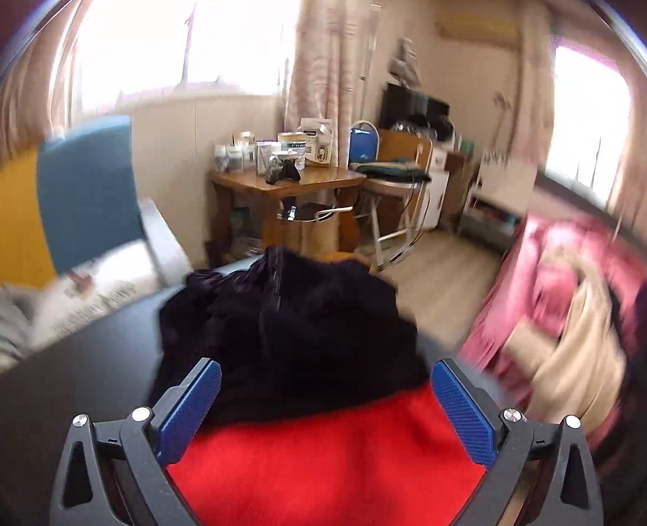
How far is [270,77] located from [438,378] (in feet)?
4.882

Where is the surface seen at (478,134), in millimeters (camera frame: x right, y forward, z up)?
(1455, 1864, 1263)

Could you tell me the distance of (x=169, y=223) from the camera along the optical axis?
1033 mm

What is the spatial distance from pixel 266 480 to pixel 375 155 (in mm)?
1758

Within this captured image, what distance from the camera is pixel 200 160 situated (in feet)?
3.339

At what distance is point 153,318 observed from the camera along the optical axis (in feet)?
1.033

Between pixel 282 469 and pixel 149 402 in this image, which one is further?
pixel 149 402

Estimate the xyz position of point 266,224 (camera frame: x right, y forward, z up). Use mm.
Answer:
(-198, 871, 137)

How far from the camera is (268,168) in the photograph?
0.857 m

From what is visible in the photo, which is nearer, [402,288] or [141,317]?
[141,317]

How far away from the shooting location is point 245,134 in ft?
3.545

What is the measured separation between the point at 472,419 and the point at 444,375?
3.0 cm

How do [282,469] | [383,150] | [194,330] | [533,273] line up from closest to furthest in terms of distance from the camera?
[282,469], [194,330], [533,273], [383,150]

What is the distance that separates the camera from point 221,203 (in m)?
1.131

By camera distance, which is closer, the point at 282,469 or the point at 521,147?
the point at 282,469

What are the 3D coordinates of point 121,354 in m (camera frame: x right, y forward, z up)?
(-0.279, 0.249, -0.118)

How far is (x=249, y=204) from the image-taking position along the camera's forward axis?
1.159 m

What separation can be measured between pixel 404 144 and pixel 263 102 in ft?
3.225

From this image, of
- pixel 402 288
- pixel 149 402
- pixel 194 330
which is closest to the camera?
pixel 149 402

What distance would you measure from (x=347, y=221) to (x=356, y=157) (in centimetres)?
57.4

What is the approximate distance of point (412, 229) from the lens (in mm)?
1757

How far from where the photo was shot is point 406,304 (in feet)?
4.023

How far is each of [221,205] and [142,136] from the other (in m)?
0.529
